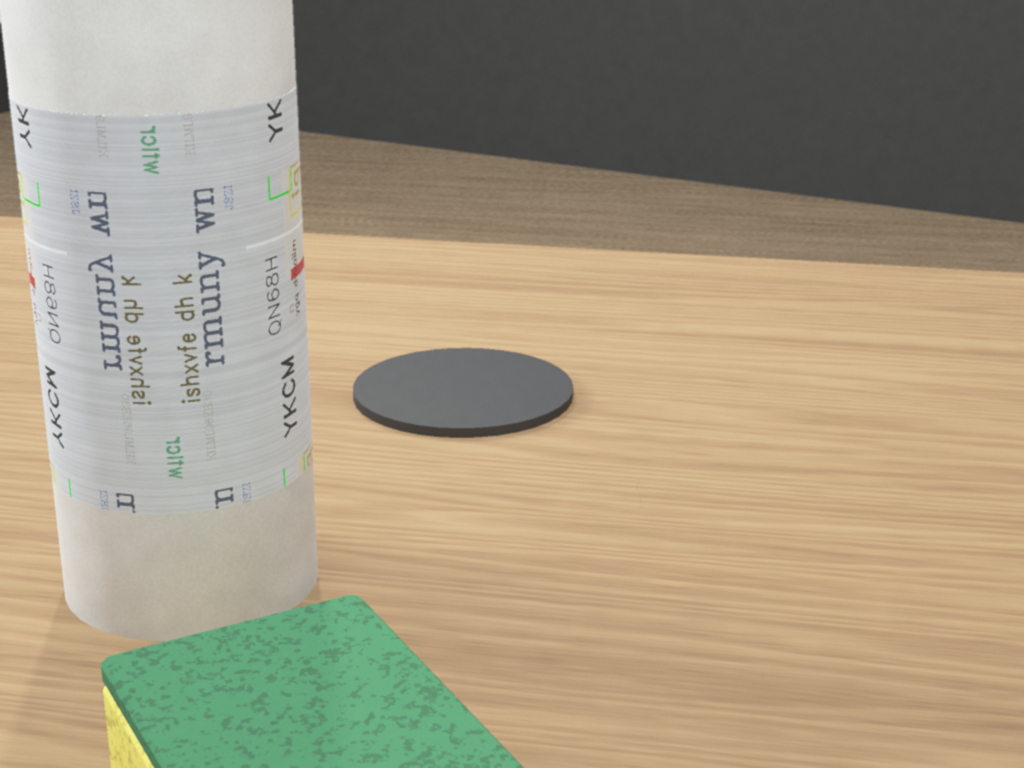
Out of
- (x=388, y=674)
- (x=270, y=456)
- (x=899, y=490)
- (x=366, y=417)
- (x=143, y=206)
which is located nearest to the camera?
(x=388, y=674)

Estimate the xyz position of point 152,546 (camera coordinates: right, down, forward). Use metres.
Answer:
(-0.099, 0.045, 0.440)

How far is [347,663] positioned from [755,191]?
11.257ft

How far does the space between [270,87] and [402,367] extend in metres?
0.24

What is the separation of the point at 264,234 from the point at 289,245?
0.50 inches

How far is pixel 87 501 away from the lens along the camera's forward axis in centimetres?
44.1

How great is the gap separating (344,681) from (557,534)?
0.16 meters

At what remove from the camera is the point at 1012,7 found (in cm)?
333.0

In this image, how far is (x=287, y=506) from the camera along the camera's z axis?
45.6cm

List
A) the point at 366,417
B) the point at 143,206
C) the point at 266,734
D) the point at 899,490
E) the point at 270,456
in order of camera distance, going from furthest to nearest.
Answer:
the point at 366,417 → the point at 899,490 → the point at 270,456 → the point at 143,206 → the point at 266,734

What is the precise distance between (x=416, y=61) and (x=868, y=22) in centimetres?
117.5

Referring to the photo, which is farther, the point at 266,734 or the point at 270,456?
the point at 270,456

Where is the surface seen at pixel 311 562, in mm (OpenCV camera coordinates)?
(-60, 53, 476)

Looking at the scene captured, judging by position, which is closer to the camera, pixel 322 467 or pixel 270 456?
pixel 270 456

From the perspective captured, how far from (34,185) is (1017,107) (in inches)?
128.13

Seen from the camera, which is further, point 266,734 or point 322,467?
point 322,467

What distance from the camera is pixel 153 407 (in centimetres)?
42.4

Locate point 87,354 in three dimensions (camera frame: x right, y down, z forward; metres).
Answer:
(-0.113, -0.008, 0.422)

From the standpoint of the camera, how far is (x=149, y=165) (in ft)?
1.31

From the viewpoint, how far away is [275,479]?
0.45 m

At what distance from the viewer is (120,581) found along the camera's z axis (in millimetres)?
446

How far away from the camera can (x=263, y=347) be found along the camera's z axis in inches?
17.04

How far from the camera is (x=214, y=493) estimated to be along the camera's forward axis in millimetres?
437
